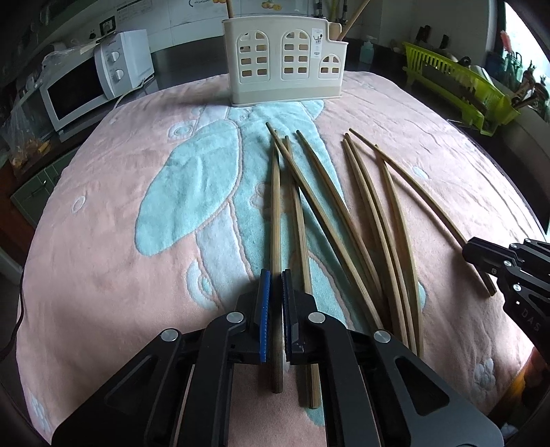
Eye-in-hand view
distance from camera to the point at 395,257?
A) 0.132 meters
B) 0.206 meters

A

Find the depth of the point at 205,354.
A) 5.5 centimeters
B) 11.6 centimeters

A

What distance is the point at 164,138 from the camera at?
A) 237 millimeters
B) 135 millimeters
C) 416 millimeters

A

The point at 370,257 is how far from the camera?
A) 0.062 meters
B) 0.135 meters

B

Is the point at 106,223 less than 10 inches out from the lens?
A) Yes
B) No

A

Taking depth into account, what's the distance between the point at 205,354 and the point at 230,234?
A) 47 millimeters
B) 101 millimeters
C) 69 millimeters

B

